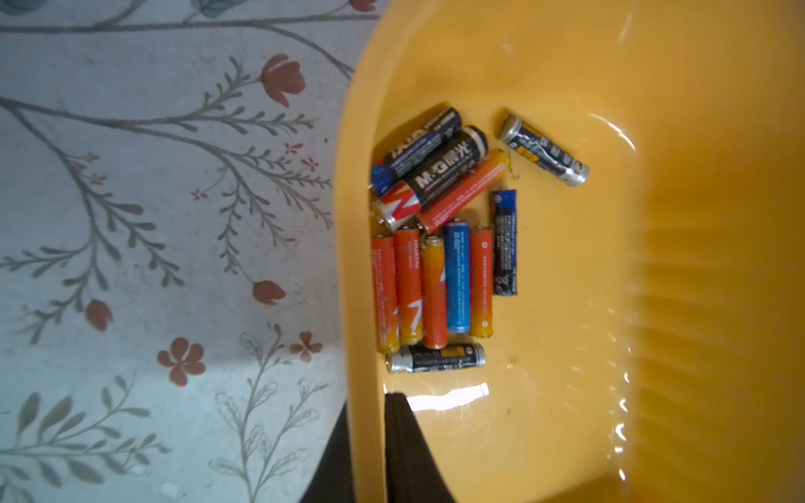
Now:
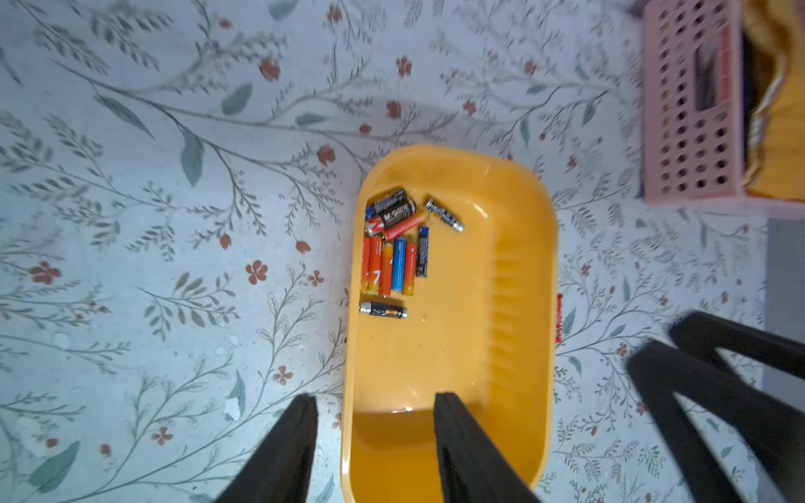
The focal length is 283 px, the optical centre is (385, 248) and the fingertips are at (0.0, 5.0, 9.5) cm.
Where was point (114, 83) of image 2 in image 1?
out of view
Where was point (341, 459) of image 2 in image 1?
out of view
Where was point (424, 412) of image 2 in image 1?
out of view
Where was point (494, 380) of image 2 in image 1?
[646, 446]
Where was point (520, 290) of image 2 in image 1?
[716, 292]
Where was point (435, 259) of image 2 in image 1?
[528, 251]
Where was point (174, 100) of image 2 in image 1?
out of view
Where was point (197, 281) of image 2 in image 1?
[62, 406]
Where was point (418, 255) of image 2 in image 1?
[496, 253]
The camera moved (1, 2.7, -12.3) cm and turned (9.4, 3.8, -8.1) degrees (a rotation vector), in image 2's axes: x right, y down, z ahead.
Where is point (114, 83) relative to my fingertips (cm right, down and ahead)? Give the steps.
Same point in image 1: out of view, so can't triangulate
Depth ≈ 19.1 cm
Right of the camera ≈ -18.3 cm
Down from the camera ≈ -10.6 cm
From the fingertips = (right, down, depth) − fingertips = (-18.3, -10.6, 19.1) − (0.0, 5.0, 9.5) = (-18.3, -15.6, 9.6) cm
Between the fingers? no
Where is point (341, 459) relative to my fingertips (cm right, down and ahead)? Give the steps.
Same point in image 1: out of view, so can't triangulate
Depth ≈ 16.6 cm
Right of the camera ≈ -2.5 cm
Down from the camera ≈ 11.6 cm
From the fingertips = (right, down, depth) − fingertips = (-2.5, 11.6, 16.6) − (0.0, 5.0, 9.5) = (-2.5, 6.6, 7.1) cm
Between the fingers? no
